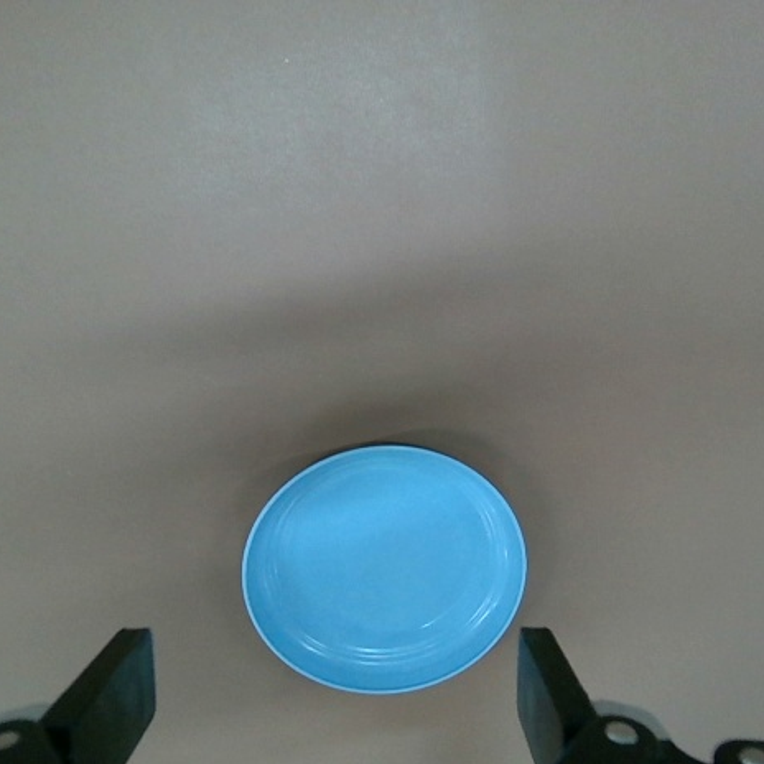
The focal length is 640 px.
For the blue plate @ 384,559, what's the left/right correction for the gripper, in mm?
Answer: right: 15 mm
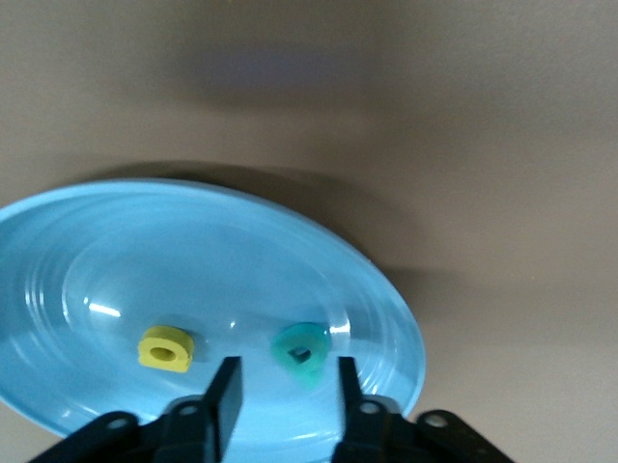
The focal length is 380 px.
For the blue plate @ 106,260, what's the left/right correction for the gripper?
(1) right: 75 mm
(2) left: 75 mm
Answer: 2
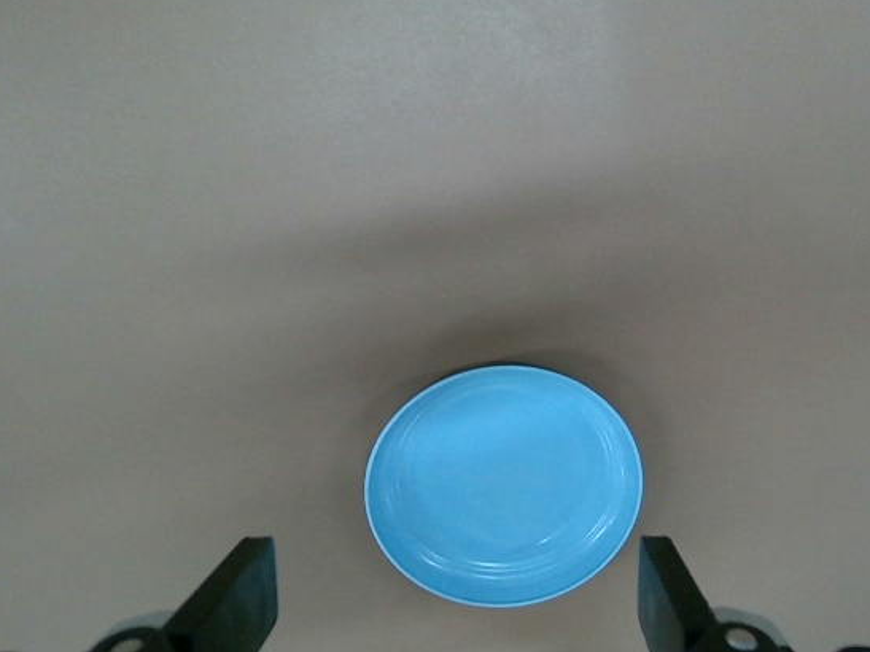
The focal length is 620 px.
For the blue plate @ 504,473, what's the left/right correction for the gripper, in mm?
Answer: right: 15 mm
